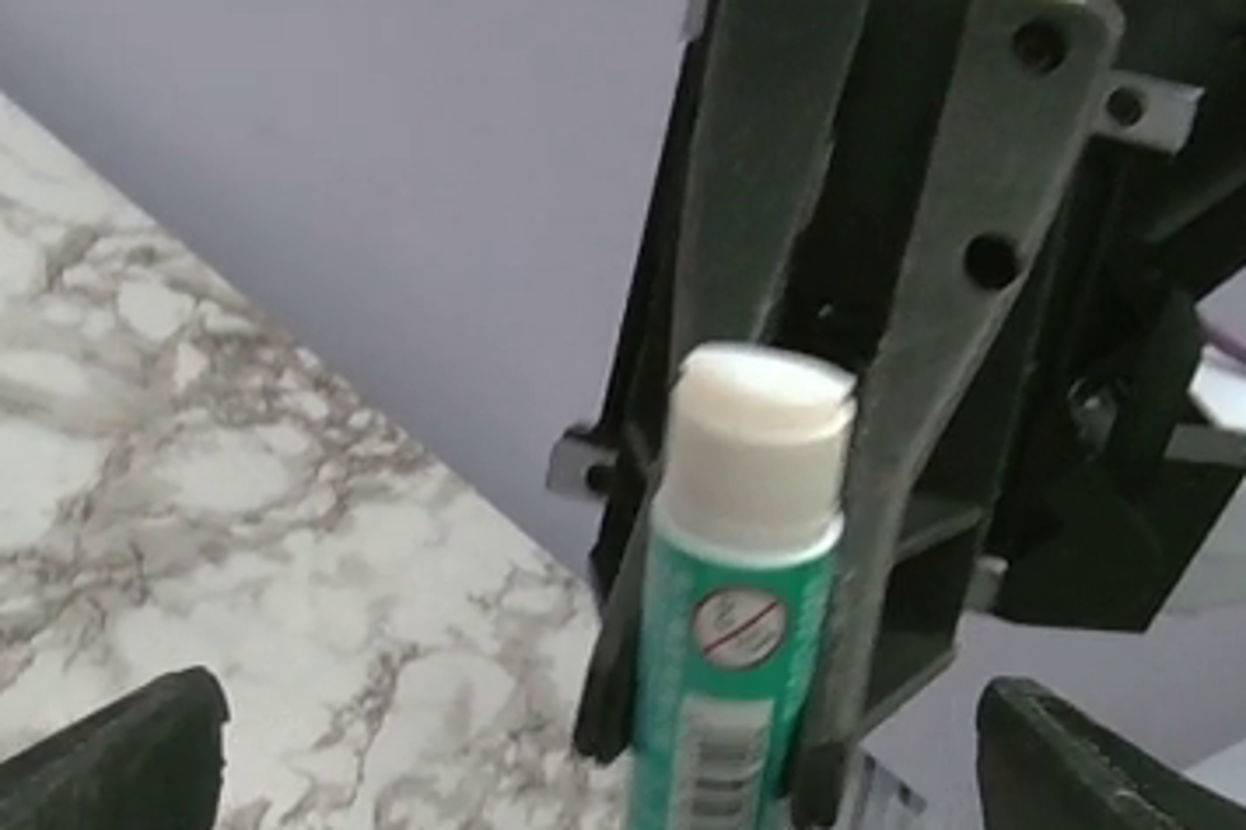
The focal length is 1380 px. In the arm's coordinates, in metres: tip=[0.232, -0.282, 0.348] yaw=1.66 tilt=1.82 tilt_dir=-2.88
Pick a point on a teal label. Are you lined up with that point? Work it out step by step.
Teal label: at (729, 632)
Going straight down, the gripper lands at: (597, 708)
Error right in the picture ≈ 0.004 m
Error up in the picture ≈ -0.003 m
Picture right, in the arm's axes = (cos(yaw), sin(yaw)) = (cos(1.66), sin(1.66)) = (-0.089, 0.996)
Picture up, in the arm's axes = (-sin(yaw), cos(yaw)) = (-0.996, -0.089)
Move = error right × picture right + error up × picture up = 0.004 × (-0.089, 0.996) + (-0.003) × (-0.996, -0.089) = (0.003, 0.004) m
New position = tip + move = (0.232, -0.282) + (0.003, 0.004) = (0.235, -0.278) m
Distance to move = √(0.003² + 0.004²) = 0.005 m
Lined up (within 0.02 m)? 0.005 < 0.02, so yes
